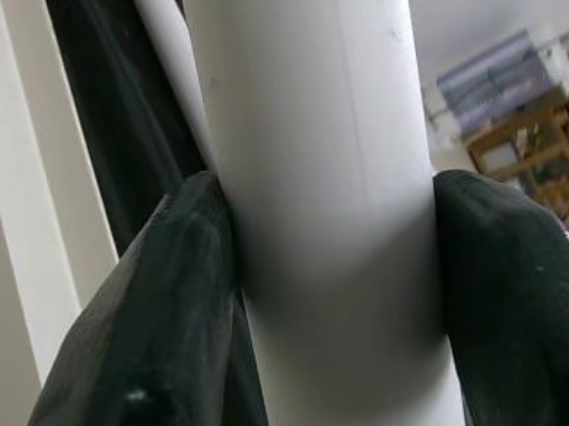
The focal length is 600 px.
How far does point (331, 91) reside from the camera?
0.252 ft

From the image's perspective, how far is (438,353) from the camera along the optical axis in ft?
0.29

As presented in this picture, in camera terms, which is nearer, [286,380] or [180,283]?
[180,283]

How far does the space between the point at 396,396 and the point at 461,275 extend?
21mm

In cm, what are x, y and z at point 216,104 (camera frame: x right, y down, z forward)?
(-1.0, -1.6, 8.4)

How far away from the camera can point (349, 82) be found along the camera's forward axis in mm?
77

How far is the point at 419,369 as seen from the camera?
8.7 cm

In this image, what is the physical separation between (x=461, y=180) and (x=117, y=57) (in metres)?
0.41

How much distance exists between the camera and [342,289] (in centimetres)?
8.2

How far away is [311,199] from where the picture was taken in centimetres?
8.0

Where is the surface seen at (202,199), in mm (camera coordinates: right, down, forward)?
(-12, -2, 84)

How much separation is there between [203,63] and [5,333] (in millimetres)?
237

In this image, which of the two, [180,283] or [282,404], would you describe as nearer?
[180,283]

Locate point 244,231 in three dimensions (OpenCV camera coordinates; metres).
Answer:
(-0.006, 0.003, 0.086)

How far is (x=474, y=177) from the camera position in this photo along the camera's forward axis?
0.286ft

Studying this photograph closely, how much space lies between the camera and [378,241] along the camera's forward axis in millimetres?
81

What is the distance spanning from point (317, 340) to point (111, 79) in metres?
0.39

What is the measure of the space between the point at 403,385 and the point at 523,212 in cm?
3.1

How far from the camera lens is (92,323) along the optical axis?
0.214 ft

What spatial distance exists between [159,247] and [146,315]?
11 mm
